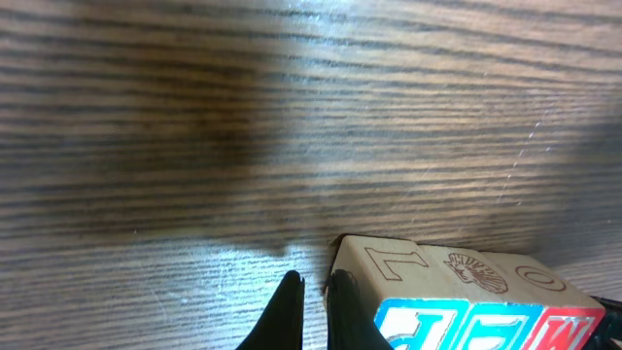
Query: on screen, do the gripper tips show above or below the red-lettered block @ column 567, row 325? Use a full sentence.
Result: The gripper tips appear above the red-lettered block @ column 567, row 325 in the photo.
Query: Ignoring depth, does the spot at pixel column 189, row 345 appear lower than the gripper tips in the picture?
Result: Yes.
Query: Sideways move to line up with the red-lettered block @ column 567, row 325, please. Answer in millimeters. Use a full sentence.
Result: Centering the tool tip on the red-lettered block @ column 567, row 325 calls for a sideways translation of 86 millimeters right.
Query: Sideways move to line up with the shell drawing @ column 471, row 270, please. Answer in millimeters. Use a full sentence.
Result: Centering the tool tip on the shell drawing @ column 471, row 270 calls for a sideways translation of 56 millimeters right.
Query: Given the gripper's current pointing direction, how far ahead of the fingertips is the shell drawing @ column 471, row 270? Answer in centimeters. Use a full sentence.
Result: Measured along the approach axis, the fingertips are short of the shell drawing @ column 471, row 270 by 1.2 centimeters.
